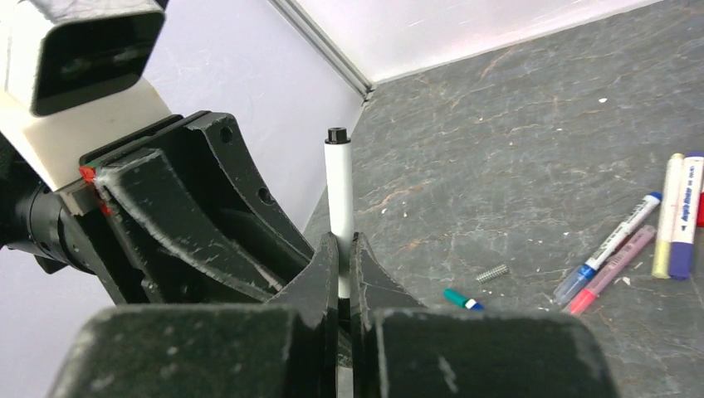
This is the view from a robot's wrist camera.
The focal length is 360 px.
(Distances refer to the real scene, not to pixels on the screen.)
- I'd like to know the distance between pixel 235,35 and pixel 579,97.
- 59.2 cm
- Find the depth of pixel 210,302.
- 16.2 cm
- What's the depth of pixel 579,97 in this frame?
- 44.9 cm
- How far do you reckon pixel 532,249 is from pixel 464,225?
- 9.3 cm
- Next: pixel 235,35 or pixel 622,285, which is closer to the camera?
- Pixel 622,285
- ok so pixel 464,225 and pixel 532,249, which one is further away from the camera in this shot
- Pixel 464,225
- How far apart, point to point, are pixel 622,285 and pixel 210,302?
- 34.7 cm
